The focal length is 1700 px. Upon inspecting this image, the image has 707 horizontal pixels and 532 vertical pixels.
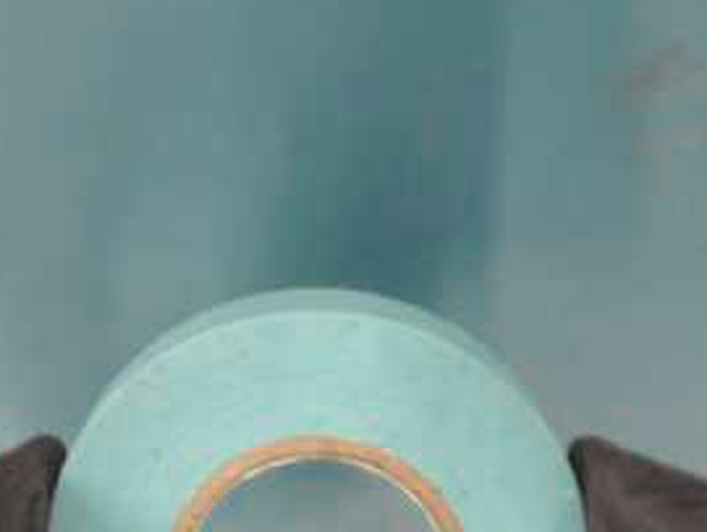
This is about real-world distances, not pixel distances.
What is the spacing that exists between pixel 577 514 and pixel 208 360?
37 mm

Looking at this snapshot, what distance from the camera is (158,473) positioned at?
0.520 feet

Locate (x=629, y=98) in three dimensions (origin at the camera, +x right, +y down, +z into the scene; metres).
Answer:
(0.032, -0.019, 0.203)

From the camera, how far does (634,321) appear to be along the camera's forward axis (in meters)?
0.21

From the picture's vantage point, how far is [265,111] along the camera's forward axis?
200mm

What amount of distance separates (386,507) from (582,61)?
5.9 cm

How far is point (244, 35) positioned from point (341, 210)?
0.02m

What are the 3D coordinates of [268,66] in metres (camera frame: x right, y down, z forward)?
(-0.010, -0.023, 0.199)

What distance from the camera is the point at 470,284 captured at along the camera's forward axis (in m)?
0.21

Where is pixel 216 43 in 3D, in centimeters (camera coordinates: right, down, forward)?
(-1.6, -2.5, 19.8)

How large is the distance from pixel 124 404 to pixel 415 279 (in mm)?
57

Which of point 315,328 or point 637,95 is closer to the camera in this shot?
point 315,328

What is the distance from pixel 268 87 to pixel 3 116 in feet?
0.10

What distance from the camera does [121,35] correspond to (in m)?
0.20

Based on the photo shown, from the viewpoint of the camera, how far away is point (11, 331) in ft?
0.67

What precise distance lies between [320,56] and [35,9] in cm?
3.3

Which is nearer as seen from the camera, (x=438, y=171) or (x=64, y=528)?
(x=64, y=528)

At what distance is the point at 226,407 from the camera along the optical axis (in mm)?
158

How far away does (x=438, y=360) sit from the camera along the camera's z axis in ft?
0.52

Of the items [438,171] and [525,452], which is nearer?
[525,452]

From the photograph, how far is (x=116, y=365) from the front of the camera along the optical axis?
20.5cm
